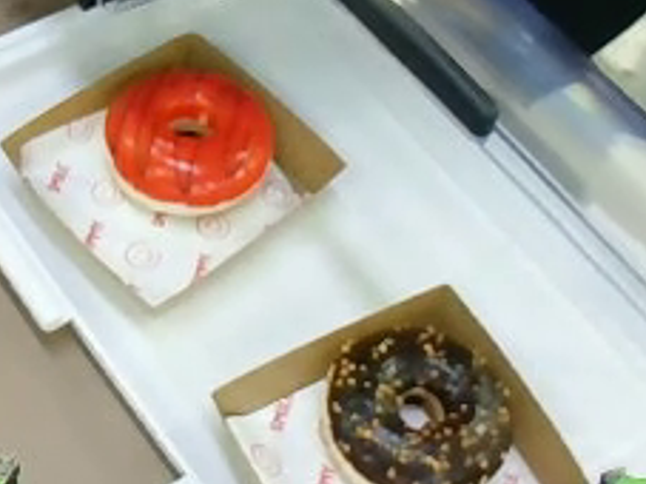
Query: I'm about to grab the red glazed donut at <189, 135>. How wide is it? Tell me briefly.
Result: Roughly 8.8cm.
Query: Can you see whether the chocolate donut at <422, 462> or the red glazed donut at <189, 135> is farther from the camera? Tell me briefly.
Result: The red glazed donut is further.
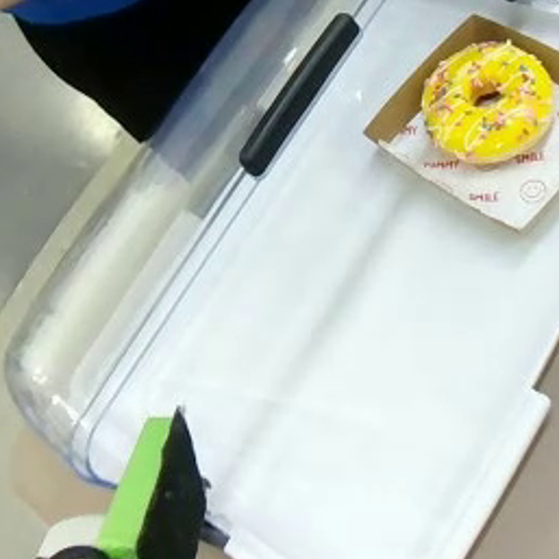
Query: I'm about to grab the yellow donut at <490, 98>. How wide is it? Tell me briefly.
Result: Roughly 9.3cm.
